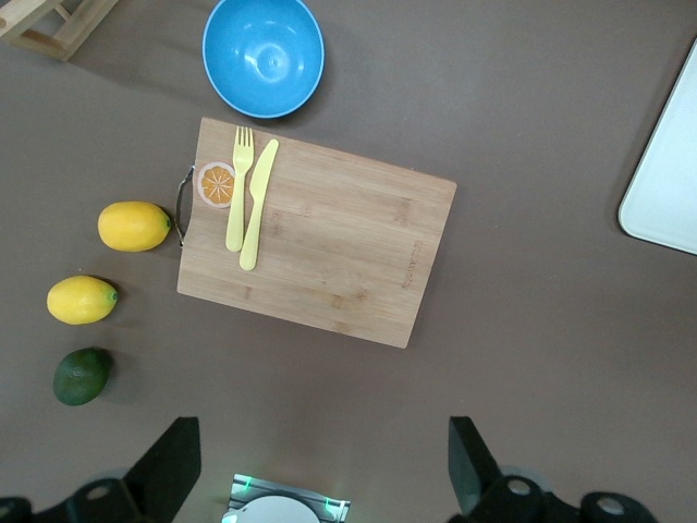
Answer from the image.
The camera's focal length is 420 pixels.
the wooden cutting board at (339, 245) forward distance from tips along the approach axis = 40.1 centimeters.
